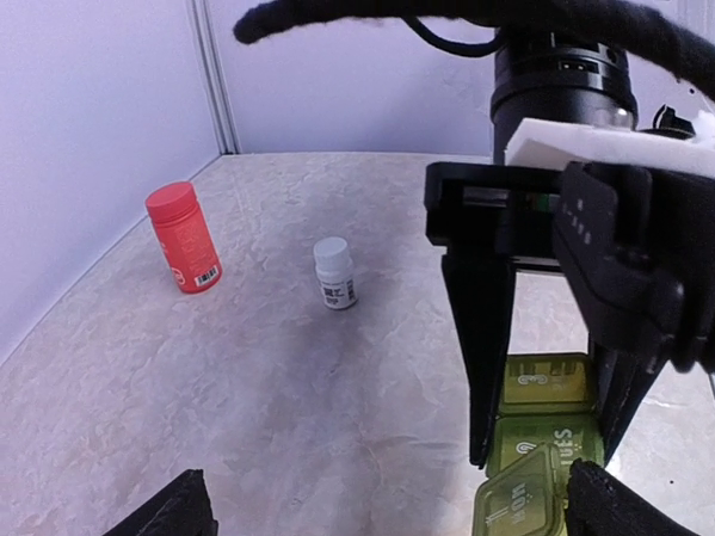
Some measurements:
<question>Which do the jaws come closer to, the small white bottle at x=336, y=270 or the red bottle at x=173, y=208?
A) the small white bottle B) the red bottle</question>
<answer>A</answer>
